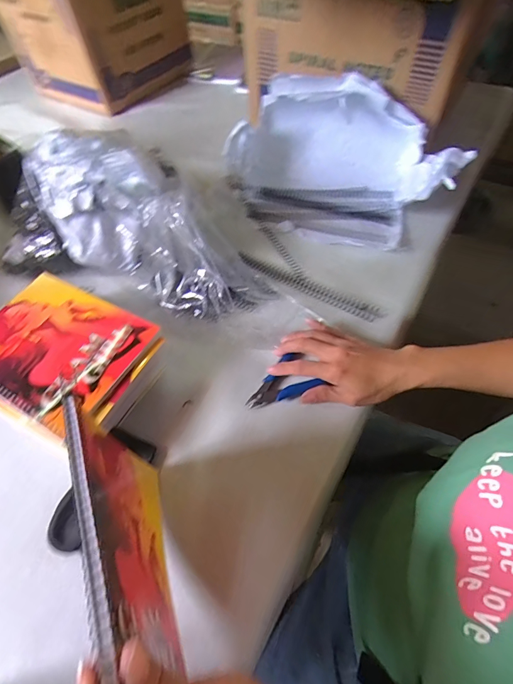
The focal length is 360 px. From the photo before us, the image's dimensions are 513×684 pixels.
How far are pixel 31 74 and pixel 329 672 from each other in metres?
1.26

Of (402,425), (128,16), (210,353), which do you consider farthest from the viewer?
(128,16)

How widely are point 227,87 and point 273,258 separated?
57.6cm

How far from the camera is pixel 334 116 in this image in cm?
54.8

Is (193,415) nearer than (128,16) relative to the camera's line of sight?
Yes

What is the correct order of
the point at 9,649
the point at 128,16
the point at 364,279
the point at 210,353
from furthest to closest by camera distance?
the point at 128,16 → the point at 364,279 → the point at 210,353 → the point at 9,649

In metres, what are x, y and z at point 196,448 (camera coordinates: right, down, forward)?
(-0.065, 0.116, 0.393)

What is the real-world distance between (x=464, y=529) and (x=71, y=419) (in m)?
0.30

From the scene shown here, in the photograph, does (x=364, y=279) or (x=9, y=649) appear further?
(x=364, y=279)

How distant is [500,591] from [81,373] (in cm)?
38.4

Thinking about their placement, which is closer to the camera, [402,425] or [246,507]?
[246,507]

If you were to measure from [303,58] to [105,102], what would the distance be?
1.546ft

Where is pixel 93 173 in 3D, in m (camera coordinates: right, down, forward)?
(-0.190, -0.196, 0.423)

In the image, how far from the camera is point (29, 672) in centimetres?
29.9

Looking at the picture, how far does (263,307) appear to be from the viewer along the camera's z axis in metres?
0.48

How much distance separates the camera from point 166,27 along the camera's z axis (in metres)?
0.81

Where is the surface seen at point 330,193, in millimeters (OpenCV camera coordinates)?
(123, -247, 601)

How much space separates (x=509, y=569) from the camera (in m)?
0.23

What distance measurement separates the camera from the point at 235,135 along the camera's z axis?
0.55m

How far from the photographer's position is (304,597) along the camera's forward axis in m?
0.47

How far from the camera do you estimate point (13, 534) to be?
0.37 meters

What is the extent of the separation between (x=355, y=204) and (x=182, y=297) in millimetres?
362

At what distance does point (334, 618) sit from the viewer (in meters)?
0.43
